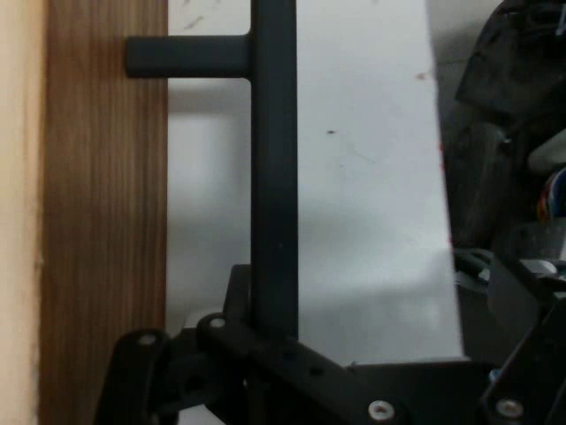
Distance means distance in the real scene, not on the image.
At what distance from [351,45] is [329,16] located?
0.054 feet

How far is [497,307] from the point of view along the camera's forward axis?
0.579 ft

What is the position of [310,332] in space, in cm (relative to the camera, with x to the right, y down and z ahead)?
(1.1, 5.0, 22.4)

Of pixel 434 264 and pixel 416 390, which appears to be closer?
pixel 416 390

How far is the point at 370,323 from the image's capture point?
223 mm

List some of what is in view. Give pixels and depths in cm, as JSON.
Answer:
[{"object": "handle", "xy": [275, 169], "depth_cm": 15.0}]

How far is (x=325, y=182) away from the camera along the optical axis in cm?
23.0

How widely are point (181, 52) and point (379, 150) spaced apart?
100 mm

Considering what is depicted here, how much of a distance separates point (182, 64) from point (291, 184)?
52 mm

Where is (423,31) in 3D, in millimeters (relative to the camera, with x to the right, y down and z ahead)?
(61, -78, 234)

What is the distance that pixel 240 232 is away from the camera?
0.755 ft

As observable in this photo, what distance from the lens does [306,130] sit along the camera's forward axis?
23.2 cm

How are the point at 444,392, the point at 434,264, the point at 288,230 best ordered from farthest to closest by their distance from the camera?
1. the point at 434,264
2. the point at 288,230
3. the point at 444,392

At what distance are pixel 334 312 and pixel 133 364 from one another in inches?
4.76

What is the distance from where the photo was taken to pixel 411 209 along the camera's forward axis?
0.226m

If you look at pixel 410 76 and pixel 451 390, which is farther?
pixel 410 76

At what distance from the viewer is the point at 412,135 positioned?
0.753 feet

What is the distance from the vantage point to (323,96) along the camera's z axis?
234mm
